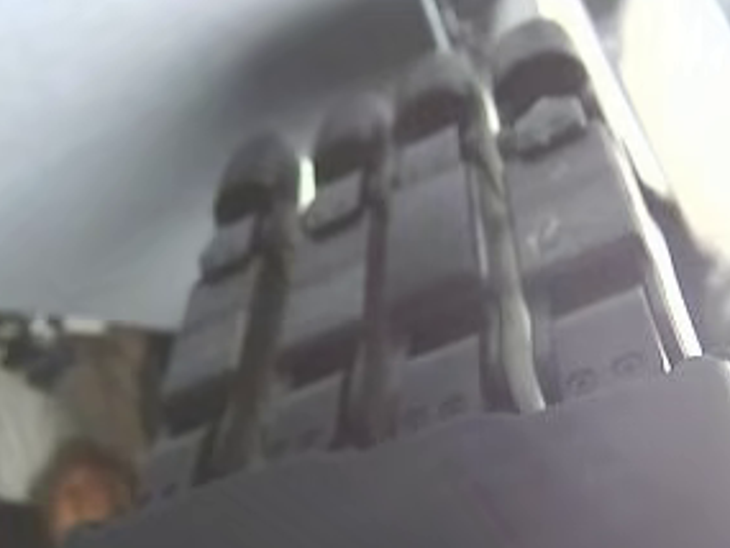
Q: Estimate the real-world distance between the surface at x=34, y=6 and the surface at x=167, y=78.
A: 8.5 centimeters or so.
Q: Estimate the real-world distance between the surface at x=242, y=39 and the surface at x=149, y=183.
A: 12.0 centimeters or so.
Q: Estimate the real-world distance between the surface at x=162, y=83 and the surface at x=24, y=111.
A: 5.7 centimeters or so.
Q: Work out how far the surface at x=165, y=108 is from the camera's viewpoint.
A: Maybe 36.3 centimeters.
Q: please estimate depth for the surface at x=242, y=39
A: Its depth is about 33.9 centimeters.
